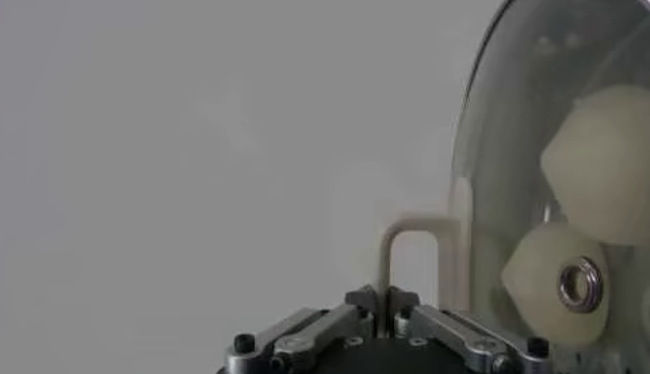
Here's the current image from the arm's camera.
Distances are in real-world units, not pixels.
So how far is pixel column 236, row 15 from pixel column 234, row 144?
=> 0.166 meters
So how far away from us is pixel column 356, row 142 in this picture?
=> 0.562 meters
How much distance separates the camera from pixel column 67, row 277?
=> 0.563 meters
